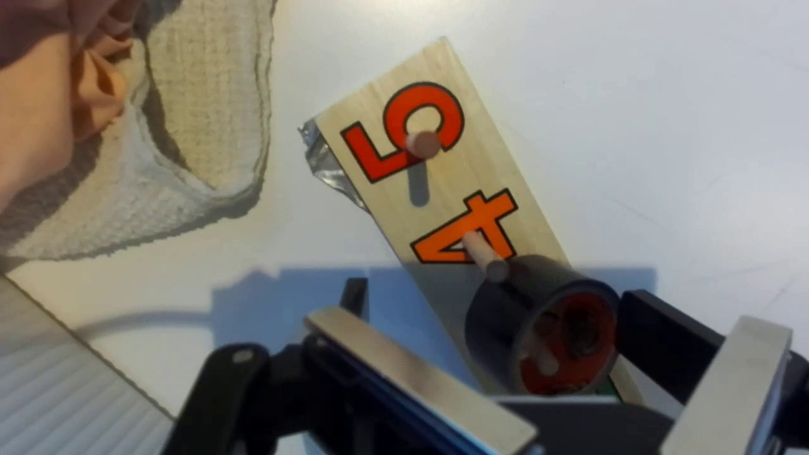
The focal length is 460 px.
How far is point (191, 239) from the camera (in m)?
0.18
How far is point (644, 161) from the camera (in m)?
0.17
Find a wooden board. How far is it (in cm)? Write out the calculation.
Pixel: (439, 198)
Edge pixels: (399, 258), (524, 182)
Size in the image = √((524 − 399)² + (258 − 182)²) = 146 px
Physical size ≈ 5.3 cm
Distance = focal length × physical size / size in the image = 460 × 5.3 / 146 = 16.7 cm
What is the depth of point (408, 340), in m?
0.19
